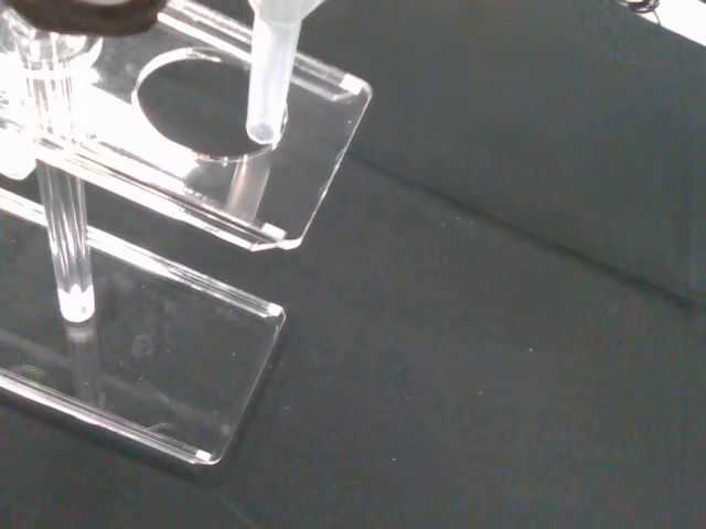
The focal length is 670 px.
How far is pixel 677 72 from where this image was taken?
25.55 inches

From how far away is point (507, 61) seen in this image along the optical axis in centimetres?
58.3

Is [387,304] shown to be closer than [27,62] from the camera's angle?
No

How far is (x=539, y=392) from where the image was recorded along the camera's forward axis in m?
0.413

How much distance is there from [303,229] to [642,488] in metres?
0.307

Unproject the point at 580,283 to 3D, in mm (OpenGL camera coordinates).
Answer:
(156, -13, -470)

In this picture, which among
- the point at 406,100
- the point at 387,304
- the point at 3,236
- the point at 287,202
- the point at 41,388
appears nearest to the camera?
the point at 287,202

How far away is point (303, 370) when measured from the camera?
0.377 metres

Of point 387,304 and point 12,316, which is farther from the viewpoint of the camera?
point 387,304

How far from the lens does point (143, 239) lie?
39.3cm

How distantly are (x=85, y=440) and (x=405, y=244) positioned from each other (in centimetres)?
22.4

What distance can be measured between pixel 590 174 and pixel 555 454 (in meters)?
0.240

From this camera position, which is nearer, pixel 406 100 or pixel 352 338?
pixel 352 338

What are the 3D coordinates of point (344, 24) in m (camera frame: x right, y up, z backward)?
(-0.009, 0.196, -0.548)

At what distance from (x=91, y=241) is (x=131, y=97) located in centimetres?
19.6

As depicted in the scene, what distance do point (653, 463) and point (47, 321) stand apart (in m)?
0.354

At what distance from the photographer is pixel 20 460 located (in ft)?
1.030

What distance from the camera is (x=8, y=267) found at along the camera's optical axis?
36.0 cm

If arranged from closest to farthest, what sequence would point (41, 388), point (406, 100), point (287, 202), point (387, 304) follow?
point (287, 202), point (41, 388), point (387, 304), point (406, 100)

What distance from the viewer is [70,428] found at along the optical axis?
32.7cm

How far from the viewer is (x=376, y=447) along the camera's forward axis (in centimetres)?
36.5

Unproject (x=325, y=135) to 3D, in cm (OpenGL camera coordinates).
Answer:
(-1.0, 4.3, -21.9)

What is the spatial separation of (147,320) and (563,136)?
0.362 m
